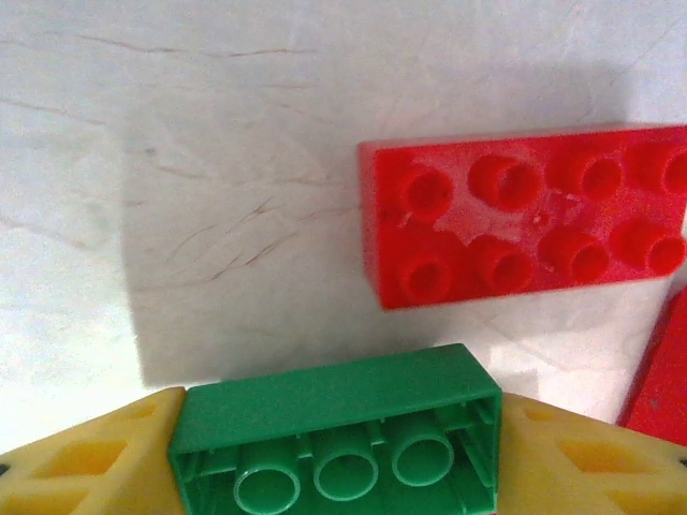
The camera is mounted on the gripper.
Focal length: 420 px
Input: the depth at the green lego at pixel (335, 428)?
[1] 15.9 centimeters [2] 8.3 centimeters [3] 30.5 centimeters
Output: 2
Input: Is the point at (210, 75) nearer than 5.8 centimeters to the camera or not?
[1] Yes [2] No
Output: 2
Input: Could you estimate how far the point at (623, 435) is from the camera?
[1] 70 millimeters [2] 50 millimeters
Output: 1
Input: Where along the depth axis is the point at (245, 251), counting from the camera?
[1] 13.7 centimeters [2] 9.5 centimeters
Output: 2
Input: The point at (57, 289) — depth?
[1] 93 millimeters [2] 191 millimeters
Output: 1
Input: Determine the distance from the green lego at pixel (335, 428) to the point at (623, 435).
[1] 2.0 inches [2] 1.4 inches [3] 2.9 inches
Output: 1
